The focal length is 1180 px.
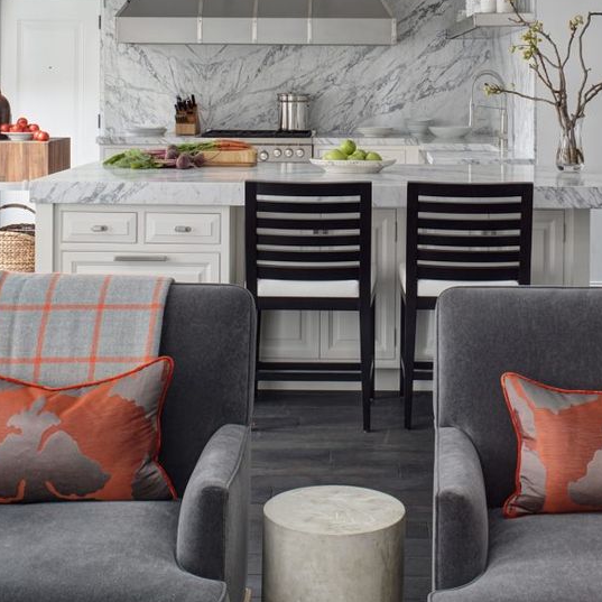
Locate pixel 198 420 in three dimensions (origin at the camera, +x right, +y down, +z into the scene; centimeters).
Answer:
(-22, 26, 253)

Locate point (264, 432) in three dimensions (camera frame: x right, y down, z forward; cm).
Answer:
(-14, 49, 444)

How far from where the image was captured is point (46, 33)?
8.96m

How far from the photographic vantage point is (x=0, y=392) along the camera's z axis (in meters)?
2.38

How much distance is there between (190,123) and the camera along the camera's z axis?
8.54 meters

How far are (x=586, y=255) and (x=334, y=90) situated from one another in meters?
4.44

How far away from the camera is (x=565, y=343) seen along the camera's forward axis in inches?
98.2

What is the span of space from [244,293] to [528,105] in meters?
5.14

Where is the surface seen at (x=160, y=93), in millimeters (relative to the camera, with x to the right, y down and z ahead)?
(-1053, -1558, 8895)

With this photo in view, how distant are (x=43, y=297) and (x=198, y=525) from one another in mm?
773

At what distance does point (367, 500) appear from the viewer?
2316 millimetres

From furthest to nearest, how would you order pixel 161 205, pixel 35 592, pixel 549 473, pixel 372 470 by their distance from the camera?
pixel 161 205 > pixel 372 470 > pixel 549 473 > pixel 35 592

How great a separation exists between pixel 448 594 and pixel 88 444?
79cm

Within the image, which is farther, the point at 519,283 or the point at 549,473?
the point at 519,283

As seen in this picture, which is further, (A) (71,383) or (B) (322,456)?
(B) (322,456)

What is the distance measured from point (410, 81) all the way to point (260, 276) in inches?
185

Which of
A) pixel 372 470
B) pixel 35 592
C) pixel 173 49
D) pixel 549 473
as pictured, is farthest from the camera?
pixel 173 49

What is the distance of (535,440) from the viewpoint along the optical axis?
2338 millimetres

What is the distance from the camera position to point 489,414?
8.16ft

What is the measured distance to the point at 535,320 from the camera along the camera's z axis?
2.51 meters

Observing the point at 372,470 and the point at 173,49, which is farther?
the point at 173,49

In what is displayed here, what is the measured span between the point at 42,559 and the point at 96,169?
3.54m

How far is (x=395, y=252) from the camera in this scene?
4.88 m
